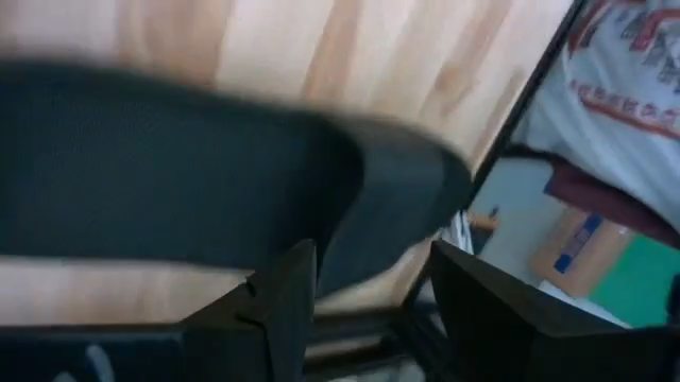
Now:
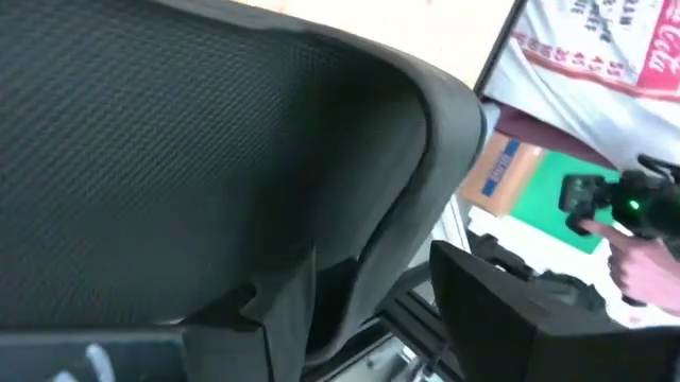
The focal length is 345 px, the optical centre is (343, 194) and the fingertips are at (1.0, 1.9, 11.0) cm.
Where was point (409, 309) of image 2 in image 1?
[422, 331]
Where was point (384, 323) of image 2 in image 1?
[398, 341]
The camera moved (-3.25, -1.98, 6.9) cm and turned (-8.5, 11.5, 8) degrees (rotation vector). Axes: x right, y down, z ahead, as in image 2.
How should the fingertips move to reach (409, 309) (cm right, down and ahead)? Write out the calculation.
In image 1: (422, 331)
Lens distortion: small
Without the rotation = (422, 331) rotated by (8.5, -11.5, -8) degrees = (363, 265)
Parallax in x = 363 - 409 = -46 px
Pixels from centre = 363 - 343 = 20 px
Depth = (focal length * move right - pixels from centre * move ahead) / parallax = (345 * (-3.25) - 20 * 6.9) / (-46) = (-1121.25 - 138) / (-46) = -1259.25 / (-46) = 27.4 cm
Right of the camera = (x - centre x) * depth / focal length = (409 - 343) * 27.4 / 345 = 5.2 cm
Down from the camera = (y - centre y) * depth / focal length = (309 - 194) * 27.4 / 345 = 9.1 cm
Offset = (right, down, depth) - fingertips = (5.2, 9.1, 27.4) - (1.0, 1.9, 11.0) = (4.2, 7.2, 16.4) cm
Is that point where the fingertips would close? no
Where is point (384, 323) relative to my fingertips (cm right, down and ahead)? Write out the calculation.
In image 1: (398, 341)
Lens distortion: small
Without the rotation = (398, 341) rotated by (8.5, -11.5, -8) degrees = (343, 278)
Parallax in y = 278 - 323 = -45 px
Pixels from centre = 278 - 194 = 84 px
Depth = (focal length * move down - pixels from centre * move ahead) / parallax = (345 * (-1.98) - 84 * 6.9) / (-45) = (-683.1 - 579.6) / (-45) = -1262.7 / (-45) = 28.1 cm
Right of the camera = (x - centre x) * depth / focal length = (384 - 343) * 28.1 / 345 = 3.3 cm
Down from the camera = (y - centre y) * depth / focal length = (323 - 194) * 28.1 / 345 = 10.5 cm
Offset = (right, down, depth) - fingertips = (3.3, 10.5, 28.1) - (1.0, 1.9, 11.0) = (2.3, 8.6, 17.1) cm
Is that point where the fingertips would close? no
